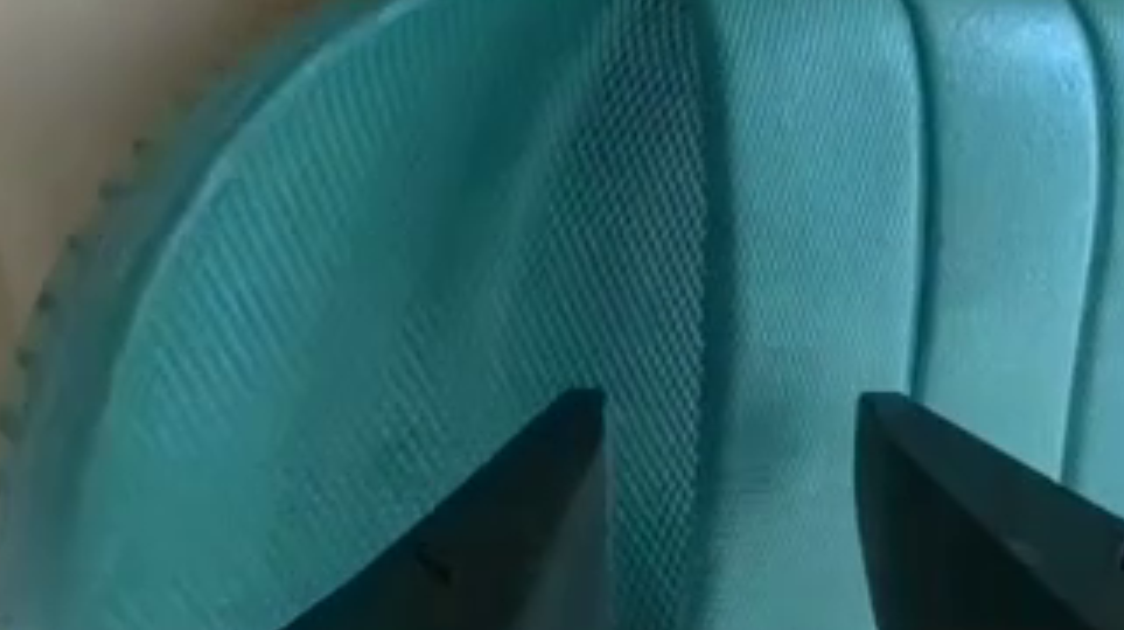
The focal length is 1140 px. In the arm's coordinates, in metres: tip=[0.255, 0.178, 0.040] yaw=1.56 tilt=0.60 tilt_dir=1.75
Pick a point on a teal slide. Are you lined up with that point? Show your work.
Teal slide: pixel (733, 173)
Where the gripper would land if lowered vertically: (766, 435)
Error right in the image ~ -0.001 m
Error up in the image ~ 0.025 m
Image right, in the arm's axes = (cos(yaw), sin(yaw)) = (cos(1.56), sin(1.56)) = (0.011, 1.000)
Image up, in the arm's axes = (-sin(yaw), cos(yaw)) = (-1.000, 0.011)
Move = error right * image right + error up * image up = -0.001 * (0.011, 1.000) + 0.025 * (-1.000, 0.011) = (-0.025, -0.001) m
New position = tip + move = (0.255, 0.178) + (-0.025, -0.001) = (0.230, 0.177) m
Distance to move = sqrt((-0.025)**2 + (-0.001)**2) = 0.025 m
Lined up (within 0.02 m)? 0.025 >= 0.02, so no
